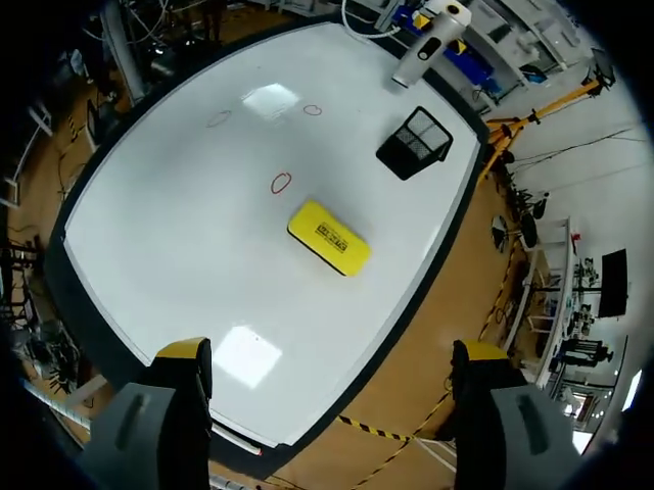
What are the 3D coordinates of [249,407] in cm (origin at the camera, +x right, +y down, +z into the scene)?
(-12.4, 23.7, 24.1)

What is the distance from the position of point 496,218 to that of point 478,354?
223.5cm

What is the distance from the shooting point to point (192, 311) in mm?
238

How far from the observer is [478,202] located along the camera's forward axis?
5.187 feet

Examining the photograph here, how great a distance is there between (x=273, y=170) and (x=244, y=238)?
0.345 feet

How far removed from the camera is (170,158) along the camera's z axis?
0.240 metres

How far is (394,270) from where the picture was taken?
0.329 meters

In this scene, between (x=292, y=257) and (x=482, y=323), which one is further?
(x=482, y=323)

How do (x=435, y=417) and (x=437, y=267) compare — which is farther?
(x=435, y=417)

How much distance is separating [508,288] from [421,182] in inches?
83.62

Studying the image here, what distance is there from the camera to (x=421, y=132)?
0.986ft

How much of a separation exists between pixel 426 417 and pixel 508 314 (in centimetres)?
132.7

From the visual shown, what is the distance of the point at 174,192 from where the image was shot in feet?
0.793

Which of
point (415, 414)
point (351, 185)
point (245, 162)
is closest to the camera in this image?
point (245, 162)

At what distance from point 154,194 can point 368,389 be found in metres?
1.380

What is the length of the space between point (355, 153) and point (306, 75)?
208 mm

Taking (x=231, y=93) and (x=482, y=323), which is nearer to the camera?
(x=231, y=93)

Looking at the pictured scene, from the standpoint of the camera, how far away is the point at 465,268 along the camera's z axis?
1430mm

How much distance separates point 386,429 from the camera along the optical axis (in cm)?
112.4

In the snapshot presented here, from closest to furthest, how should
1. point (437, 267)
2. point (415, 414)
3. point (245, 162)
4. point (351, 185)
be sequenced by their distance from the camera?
point (245, 162)
point (351, 185)
point (437, 267)
point (415, 414)

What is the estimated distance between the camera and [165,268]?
23.1 centimetres

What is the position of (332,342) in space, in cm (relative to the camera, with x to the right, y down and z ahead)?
(0.0, 13.3, 28.9)

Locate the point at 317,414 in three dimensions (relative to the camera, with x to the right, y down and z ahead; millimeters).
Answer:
(-24, 263, 268)
